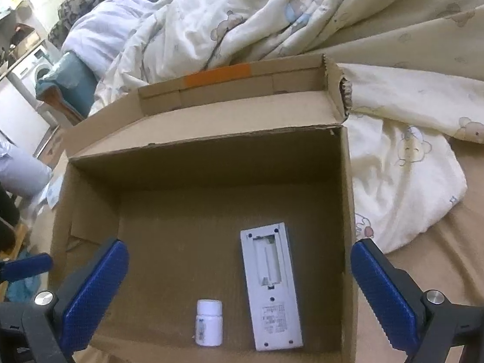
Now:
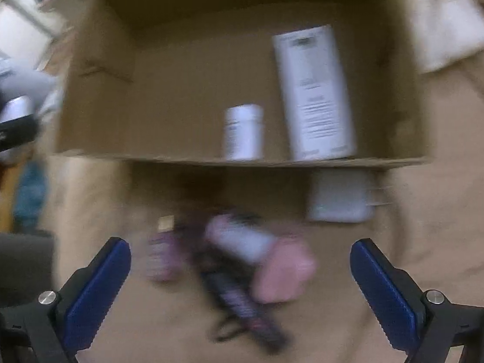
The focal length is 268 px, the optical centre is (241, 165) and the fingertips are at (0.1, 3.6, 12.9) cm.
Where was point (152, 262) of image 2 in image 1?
out of view
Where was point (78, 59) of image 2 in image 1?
[62, 233]
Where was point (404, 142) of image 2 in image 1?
[343, 346]
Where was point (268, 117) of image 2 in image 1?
[231, 311]
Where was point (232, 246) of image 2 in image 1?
out of view
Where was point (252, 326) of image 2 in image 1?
out of view
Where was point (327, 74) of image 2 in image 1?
[281, 275]
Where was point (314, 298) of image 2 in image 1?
out of view
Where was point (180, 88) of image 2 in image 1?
[156, 268]
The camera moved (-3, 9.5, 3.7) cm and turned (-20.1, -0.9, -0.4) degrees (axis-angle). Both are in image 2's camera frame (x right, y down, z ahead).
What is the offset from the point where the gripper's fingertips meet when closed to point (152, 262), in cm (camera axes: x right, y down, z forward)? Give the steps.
In image 1: out of view, so can't triangulate
Depth: about 23.3 cm
Right of the camera: about -8.5 cm
Down from the camera: about 9.2 cm
Offset = (right, down, depth) - fingertips = (-8.5, 9.2, 23.3) - (0.1, 3.6, 12.9) = (-8.6, 5.6, 10.4) cm
Between the fingers? no
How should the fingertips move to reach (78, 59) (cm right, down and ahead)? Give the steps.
In image 1: (62, 233)
Lens distortion: too large to triangulate
Depth: about 21.3 cm
Right of the camera: about -16.1 cm
Down from the camera: about -10.4 cm
Offset = (right, down, depth) - fingertips = (-16.1, -10.4, 21.3) - (0.1, 3.6, 12.9) = (-16.2, -14.0, 8.4) cm
Between the fingers? no
